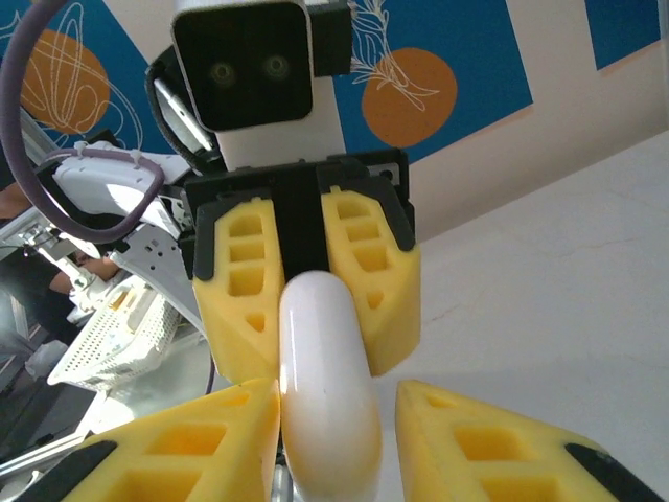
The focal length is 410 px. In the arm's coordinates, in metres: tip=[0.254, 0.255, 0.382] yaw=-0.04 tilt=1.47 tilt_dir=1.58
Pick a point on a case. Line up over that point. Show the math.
Case: at (326, 397)
Going straight down, the gripper lands at: (338, 397)
Offset right in the image ≈ 0.004 m
Offset up in the image ≈ -0.010 m
Image right, in the arm's axes = (cos(yaw), sin(yaw)) = (cos(-0.04), sin(-0.04)) = (0.999, -0.040)
Image up, in the arm's axes = (-sin(yaw), cos(yaw)) = (0.040, 0.999)
Move = offset right × image right + offset up × image up = 0.004 × (0.999, -0.040) + (-0.010) × (0.040, 0.999) = (0.004, -0.010) m
Target = tip + move = (0.254, 0.255) + (0.004, -0.010) = (0.258, 0.245) m
Distance to move = √(0.004² + (-0.010)²) = 0.011 m
Lined up before moving (within 0.02 m)? 0.011 < 0.02, so yes
